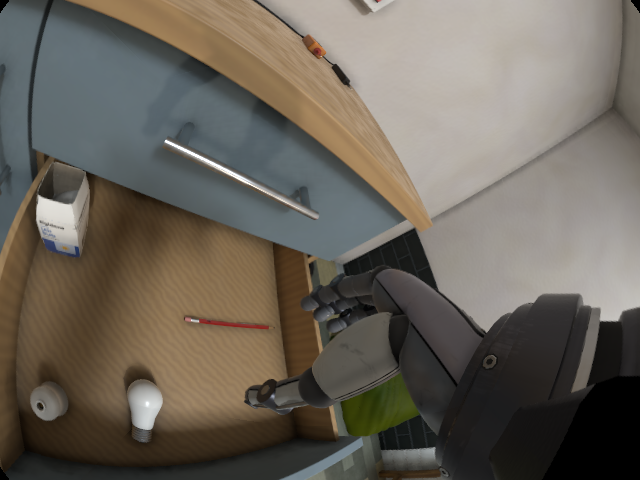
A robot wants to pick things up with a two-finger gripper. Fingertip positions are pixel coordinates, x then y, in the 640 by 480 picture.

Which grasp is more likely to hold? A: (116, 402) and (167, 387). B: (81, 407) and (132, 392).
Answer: A

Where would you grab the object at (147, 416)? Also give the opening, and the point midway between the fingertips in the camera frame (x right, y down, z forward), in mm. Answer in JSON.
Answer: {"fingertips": [[119, 404], [166, 414]], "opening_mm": 63, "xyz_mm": [-216, 207, 177]}

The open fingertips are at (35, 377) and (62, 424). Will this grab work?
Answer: Yes

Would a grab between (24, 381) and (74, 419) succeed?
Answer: Yes

